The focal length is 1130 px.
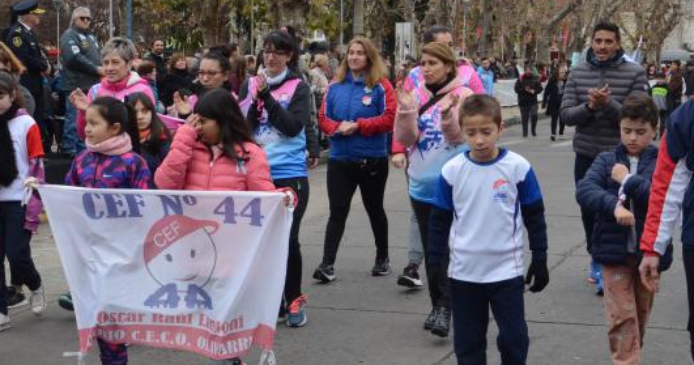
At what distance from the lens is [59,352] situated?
22.3ft

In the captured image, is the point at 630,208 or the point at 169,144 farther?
the point at 169,144

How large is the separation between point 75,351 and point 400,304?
2373 millimetres

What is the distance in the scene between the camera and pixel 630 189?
231 inches

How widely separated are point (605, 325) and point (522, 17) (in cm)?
6526

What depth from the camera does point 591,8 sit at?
233 ft

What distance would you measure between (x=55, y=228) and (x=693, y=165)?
10.5 feet

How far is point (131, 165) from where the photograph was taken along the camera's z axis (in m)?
6.15

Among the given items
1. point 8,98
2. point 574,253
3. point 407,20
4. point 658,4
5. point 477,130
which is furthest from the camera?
point 658,4

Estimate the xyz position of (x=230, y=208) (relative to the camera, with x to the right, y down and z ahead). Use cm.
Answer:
(-58, 13, 565)

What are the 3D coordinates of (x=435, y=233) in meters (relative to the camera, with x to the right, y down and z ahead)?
(0.43, 0.25, 5.53)

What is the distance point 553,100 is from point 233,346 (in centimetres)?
2435

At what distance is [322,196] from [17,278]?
718cm

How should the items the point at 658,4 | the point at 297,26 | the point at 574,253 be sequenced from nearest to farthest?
the point at 574,253 < the point at 297,26 < the point at 658,4

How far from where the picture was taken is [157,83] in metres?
16.3

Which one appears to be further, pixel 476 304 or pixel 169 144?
pixel 169 144

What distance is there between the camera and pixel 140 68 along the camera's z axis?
1385cm

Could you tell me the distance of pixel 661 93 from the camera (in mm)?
25920

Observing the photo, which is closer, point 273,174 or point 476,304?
point 476,304

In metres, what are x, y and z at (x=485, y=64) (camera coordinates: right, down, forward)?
(4.24, -3.61, 34.90)

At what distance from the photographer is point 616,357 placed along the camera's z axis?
5864 mm

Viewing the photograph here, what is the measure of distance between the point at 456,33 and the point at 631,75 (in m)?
40.2

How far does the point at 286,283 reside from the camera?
24.3 ft
